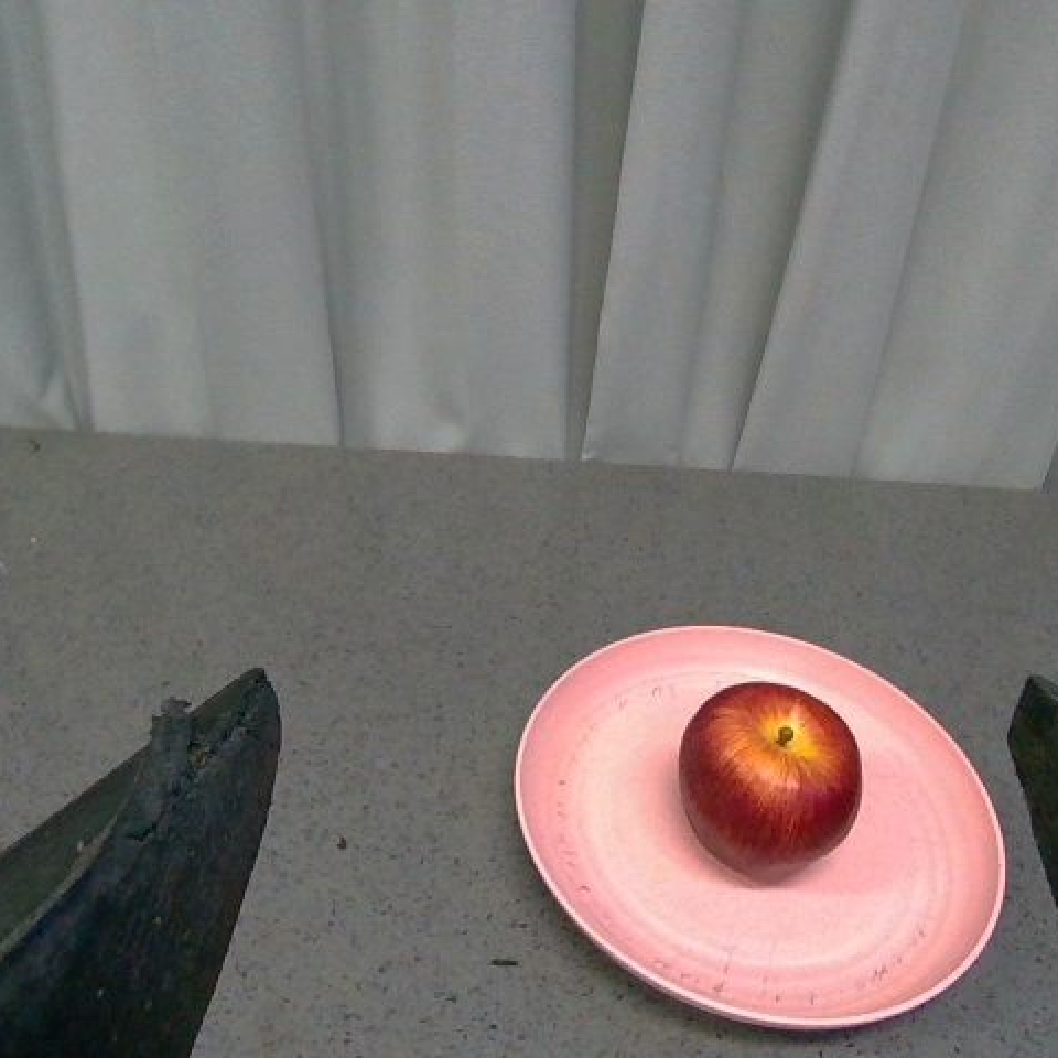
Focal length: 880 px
Q1. Judging by true size rather than image size, which is smaller: the apple or the plate seen at 882,924?
A1. the apple

Q2. Should the apple be moved right or left so that it lands in the horizontal middle of the photo?
A2. left

Q3. Up or down in the image: which way must the apple move to reach the plate seen at 882,924?
A3. down

Q4. Keeping the camera still, which direction would the plate seen at 882,924 have to move to be centred left-to-right in the image? Answer left or right.
A4. left

